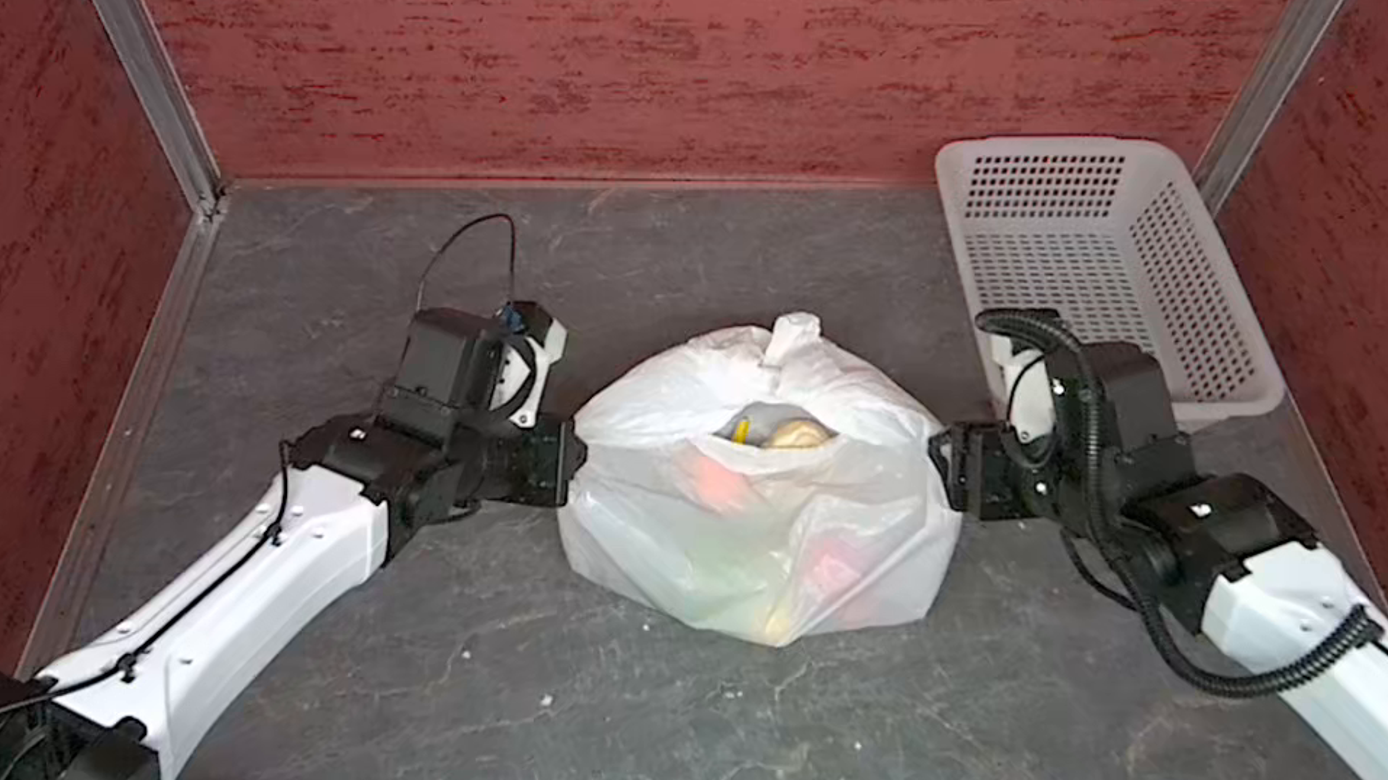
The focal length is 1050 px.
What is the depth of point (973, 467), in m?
0.735
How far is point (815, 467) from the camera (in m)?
0.950
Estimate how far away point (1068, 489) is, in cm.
67.1
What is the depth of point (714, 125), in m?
1.188
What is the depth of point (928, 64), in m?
1.137
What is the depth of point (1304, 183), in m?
1.114
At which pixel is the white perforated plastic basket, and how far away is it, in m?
(1117, 237), 1.182 m
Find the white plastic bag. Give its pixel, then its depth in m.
(775, 483), 0.930 m
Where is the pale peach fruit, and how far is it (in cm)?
(772, 425), 99.9 cm
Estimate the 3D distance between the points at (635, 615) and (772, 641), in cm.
12.0
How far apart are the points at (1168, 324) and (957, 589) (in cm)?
38.8
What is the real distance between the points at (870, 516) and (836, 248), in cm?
39.3
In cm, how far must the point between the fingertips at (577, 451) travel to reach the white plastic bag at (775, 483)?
18.9
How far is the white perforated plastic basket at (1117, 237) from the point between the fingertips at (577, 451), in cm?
69.4
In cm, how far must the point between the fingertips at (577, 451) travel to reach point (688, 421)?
9.4
